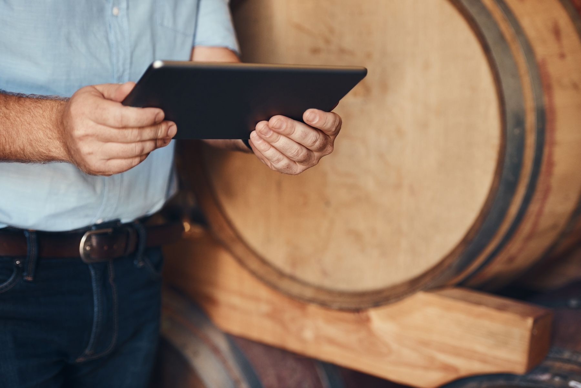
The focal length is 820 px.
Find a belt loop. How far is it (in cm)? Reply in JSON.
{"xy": [31, 255], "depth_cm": 88.5}
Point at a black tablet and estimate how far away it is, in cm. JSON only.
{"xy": [238, 93], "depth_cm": 74.4}
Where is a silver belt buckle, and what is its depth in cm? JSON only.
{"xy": [87, 245], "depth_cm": 92.5}
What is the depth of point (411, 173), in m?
0.989
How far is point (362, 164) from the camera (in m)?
1.026
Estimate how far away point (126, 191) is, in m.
0.945
